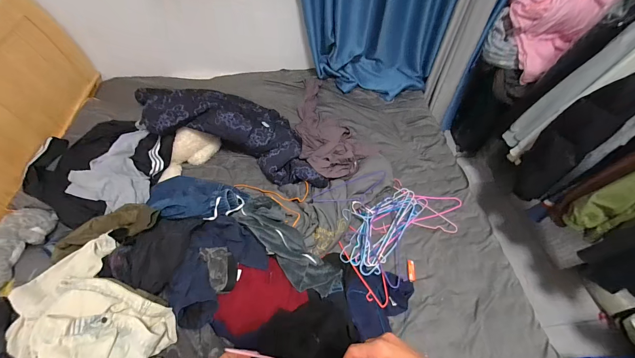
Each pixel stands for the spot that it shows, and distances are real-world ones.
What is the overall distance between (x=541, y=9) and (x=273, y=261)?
5.629 feet

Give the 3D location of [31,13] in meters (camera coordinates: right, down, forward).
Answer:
(-1.330, -0.769, 1.248)

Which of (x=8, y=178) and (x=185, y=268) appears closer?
(x=185, y=268)

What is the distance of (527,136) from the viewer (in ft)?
4.27

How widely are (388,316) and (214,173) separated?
99.0 centimetres

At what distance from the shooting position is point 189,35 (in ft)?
6.65

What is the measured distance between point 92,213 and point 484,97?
7.252ft

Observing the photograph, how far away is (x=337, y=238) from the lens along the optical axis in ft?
3.62

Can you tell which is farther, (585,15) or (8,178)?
(585,15)

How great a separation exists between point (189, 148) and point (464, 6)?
5.388ft

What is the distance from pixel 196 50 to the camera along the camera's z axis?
209.2cm

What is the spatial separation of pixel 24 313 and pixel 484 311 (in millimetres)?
1440

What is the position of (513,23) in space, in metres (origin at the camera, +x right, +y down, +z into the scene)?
(1.036, -0.820, 1.417)

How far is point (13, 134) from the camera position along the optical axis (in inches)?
44.14

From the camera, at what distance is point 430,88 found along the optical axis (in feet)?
5.98

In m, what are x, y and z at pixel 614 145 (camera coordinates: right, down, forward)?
(1.097, -0.122, 0.992)

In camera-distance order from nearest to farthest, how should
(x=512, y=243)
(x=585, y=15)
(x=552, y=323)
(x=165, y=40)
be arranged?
(x=585, y=15) < (x=552, y=323) < (x=512, y=243) < (x=165, y=40)

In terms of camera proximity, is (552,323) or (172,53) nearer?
(552,323)

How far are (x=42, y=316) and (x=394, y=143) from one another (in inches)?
59.33

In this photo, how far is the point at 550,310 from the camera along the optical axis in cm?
145.0

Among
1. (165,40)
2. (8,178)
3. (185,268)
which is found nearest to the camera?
(185,268)

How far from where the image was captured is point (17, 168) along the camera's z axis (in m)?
1.13

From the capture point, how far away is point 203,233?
1025mm
